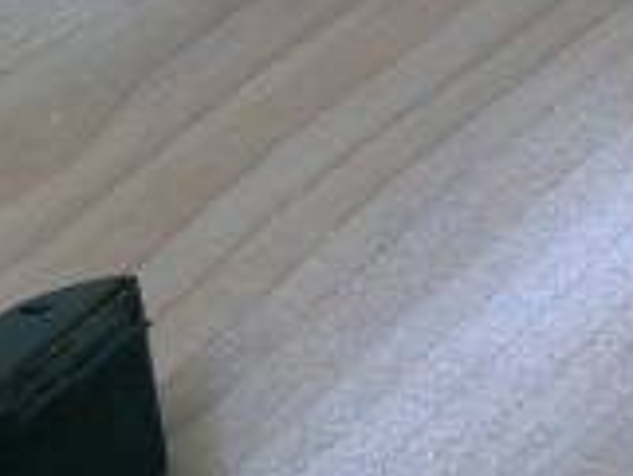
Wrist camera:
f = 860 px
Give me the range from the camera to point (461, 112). about 4.7 inches
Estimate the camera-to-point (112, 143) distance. about 4.9 inches
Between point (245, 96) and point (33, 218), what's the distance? about 1.3 inches
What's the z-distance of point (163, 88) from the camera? about 5.1 inches
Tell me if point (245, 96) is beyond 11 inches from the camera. no
